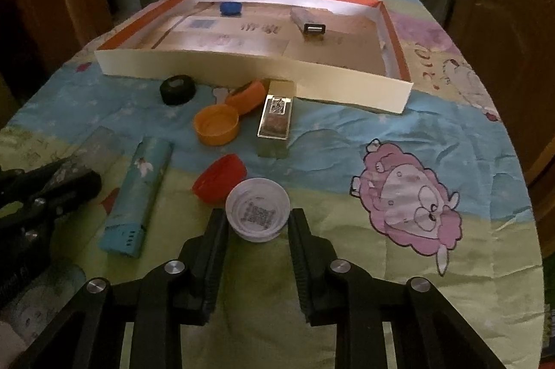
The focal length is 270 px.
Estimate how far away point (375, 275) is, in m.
0.112
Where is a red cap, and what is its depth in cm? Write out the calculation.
Pixel: (227, 172)
Endpoints: (200, 198), (240, 159)
Span in the image = √((240 − 200)² + (198 − 159)²) = 56 px
True span ≈ 3.0 cm
Depth = focal length × true span ÷ span in the image = 270 × 3.0 ÷ 56 = 14.5 cm
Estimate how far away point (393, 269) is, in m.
0.113
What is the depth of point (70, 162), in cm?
14.2
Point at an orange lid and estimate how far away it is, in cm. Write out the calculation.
Pixel: (215, 124)
Endpoints: (193, 124), (238, 124)
Span in the image = 238 − 193 = 45 px
True span ≈ 3.1 cm
Depth = focal length × true span ÷ span in the image = 270 × 3.1 ÷ 45 = 18.6 cm
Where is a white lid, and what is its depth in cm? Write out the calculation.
Pixel: (258, 205)
Endpoints: (231, 190), (282, 227)
Span in the image = √((282 − 231)² + (227 − 190)²) = 63 px
True span ≈ 2.9 cm
Depth = focal length × true span ÷ span in the image = 270 × 2.9 ÷ 63 = 12.4 cm
